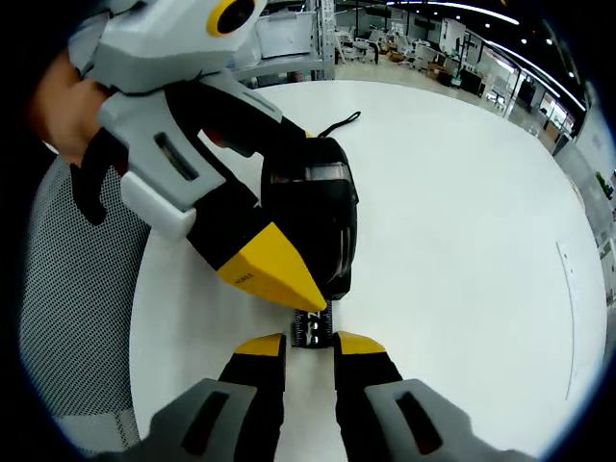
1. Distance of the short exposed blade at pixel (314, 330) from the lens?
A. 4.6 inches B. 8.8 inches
A. 4.6 inches
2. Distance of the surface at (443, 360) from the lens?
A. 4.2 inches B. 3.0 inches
A. 4.2 inches
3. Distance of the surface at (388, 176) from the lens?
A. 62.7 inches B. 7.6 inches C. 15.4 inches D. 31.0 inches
B. 7.6 inches
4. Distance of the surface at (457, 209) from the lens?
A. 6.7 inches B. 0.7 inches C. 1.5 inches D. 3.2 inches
A. 6.7 inches
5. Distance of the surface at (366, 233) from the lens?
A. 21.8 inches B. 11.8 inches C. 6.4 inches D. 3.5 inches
C. 6.4 inches
